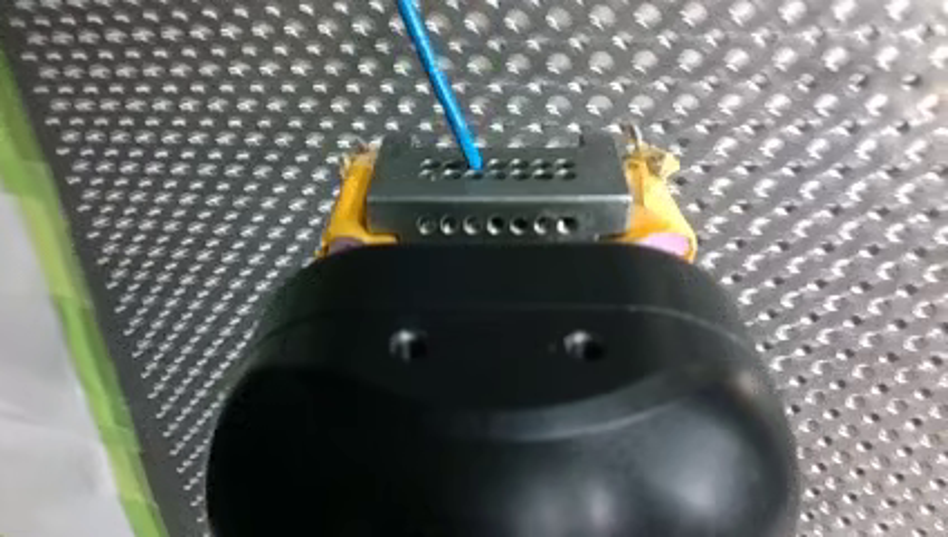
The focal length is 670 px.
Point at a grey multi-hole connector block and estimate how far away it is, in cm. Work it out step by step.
Location: (548, 193)
Edge pixels: (370, 186), (629, 186)
Apparent size = 629 − 370 = 259 px
Actual size ≈ 4.8 cm
Distance = focal length × actual size ÷ apparent size = 670 × 4.8 ÷ 259 = 12.4 cm
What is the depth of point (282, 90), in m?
0.374
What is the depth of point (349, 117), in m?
0.370
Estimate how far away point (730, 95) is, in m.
0.307
